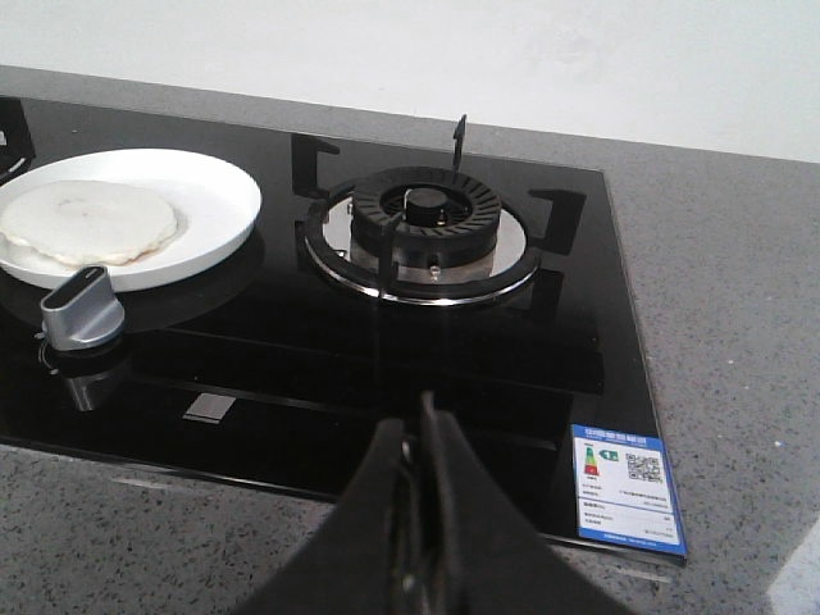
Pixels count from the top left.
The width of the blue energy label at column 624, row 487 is 4.8 centimetres.
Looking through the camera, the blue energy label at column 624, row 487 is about 30.3 centimetres away.
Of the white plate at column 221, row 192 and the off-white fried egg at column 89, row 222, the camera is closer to the off-white fried egg.
